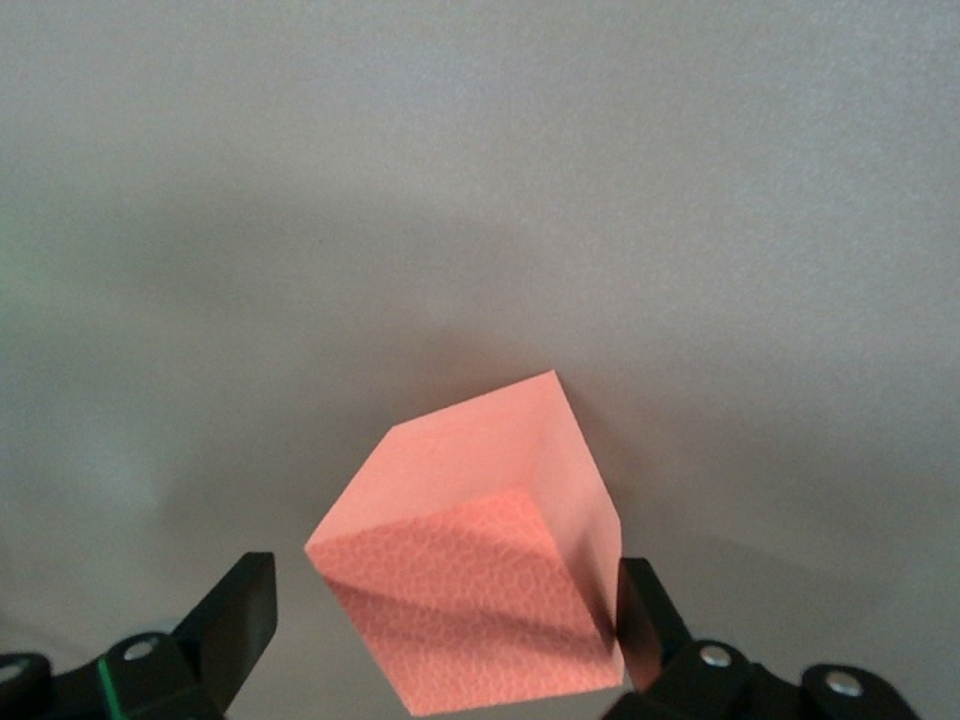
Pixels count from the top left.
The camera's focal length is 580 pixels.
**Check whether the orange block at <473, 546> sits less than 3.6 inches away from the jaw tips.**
Yes.

